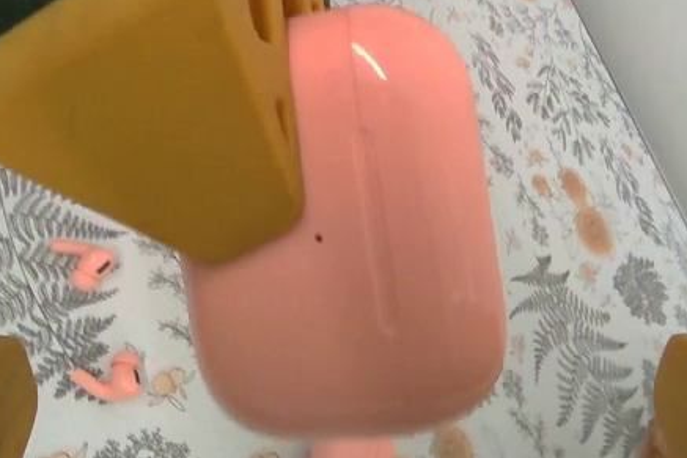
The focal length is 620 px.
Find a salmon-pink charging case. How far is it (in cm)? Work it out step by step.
Location: (359, 325)
Edges: (302, 16), (367, 434)
Size in pixels = √((367 - 302)² + (434 - 16)²) = 423 px
True size ≈ 5.6 cm
Distance = focal length × true size / size in pixels = 620 × 5.6 / 423 = 8.2 cm
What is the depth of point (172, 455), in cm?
28.6
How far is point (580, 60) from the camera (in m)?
0.614
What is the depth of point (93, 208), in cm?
6.8
